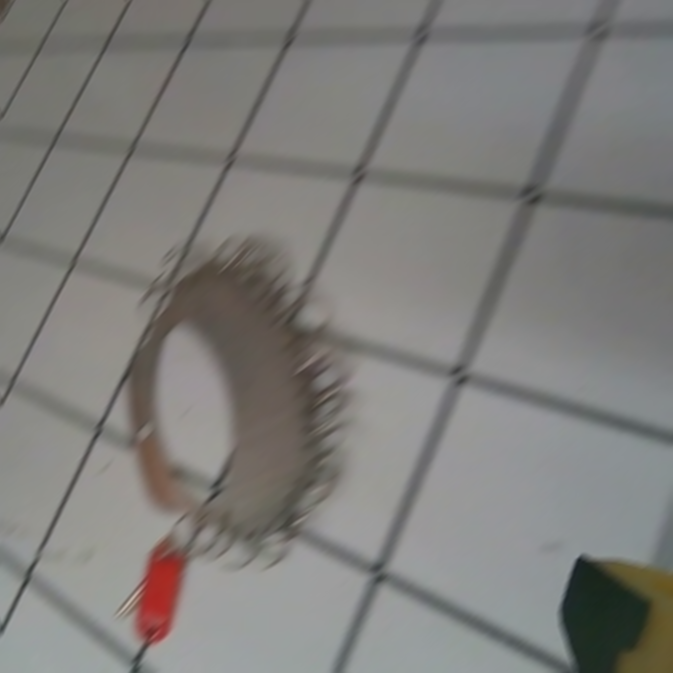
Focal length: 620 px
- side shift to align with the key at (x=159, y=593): 5 cm left.
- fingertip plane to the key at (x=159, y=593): 18 cm.
